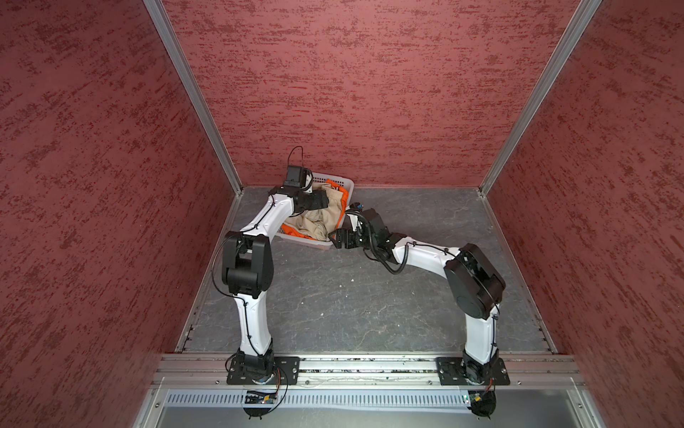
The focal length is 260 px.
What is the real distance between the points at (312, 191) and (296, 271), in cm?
30.9
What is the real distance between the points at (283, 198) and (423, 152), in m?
0.692
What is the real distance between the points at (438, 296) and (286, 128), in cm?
85.5
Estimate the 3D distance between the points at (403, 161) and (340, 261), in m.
0.527
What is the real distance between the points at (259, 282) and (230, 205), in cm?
79.8
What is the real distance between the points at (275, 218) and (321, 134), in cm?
54.4
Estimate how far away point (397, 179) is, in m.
1.240
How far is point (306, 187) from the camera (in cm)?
85.4
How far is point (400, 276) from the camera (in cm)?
95.2
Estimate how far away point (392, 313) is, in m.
0.864
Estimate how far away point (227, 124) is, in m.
1.024
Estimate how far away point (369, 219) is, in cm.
72.2
